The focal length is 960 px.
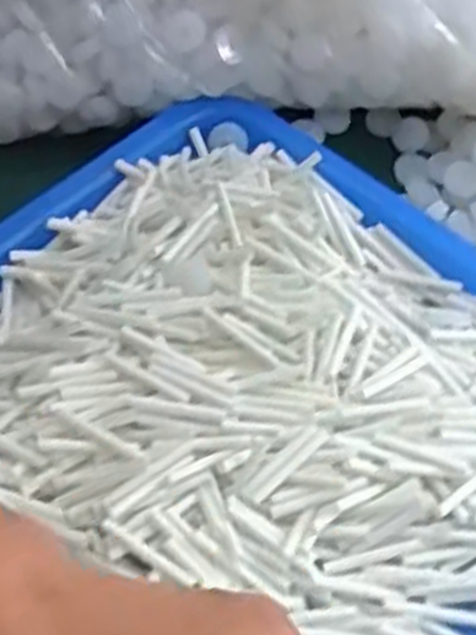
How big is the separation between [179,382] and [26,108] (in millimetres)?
187

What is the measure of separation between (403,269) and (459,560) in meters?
0.139

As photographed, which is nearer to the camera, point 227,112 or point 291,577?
point 291,577

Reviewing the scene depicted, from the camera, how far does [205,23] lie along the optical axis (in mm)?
478

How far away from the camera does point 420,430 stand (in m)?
0.408

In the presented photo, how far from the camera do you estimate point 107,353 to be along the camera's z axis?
418 millimetres

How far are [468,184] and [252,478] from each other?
212 mm

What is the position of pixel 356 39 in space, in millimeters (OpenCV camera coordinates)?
(61, -144, 483)

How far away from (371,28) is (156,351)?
0.201 m

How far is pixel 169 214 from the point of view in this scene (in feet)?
1.498

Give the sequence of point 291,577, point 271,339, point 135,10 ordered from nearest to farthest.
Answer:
point 291,577 < point 271,339 < point 135,10

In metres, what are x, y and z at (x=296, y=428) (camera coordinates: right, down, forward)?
(0.024, 0.044, 0.401)

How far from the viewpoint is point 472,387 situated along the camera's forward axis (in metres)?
0.431

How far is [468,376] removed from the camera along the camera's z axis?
43.3 cm

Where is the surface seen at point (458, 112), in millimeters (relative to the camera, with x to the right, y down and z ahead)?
(123, -114, 521)

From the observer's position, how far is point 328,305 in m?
0.439

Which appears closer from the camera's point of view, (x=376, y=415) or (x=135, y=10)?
(x=376, y=415)

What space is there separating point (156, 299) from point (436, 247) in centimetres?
14.3

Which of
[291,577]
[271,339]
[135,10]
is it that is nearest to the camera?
[291,577]

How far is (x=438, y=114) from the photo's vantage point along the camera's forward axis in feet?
1.766

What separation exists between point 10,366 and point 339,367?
0.141 meters

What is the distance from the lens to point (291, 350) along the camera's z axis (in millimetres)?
426
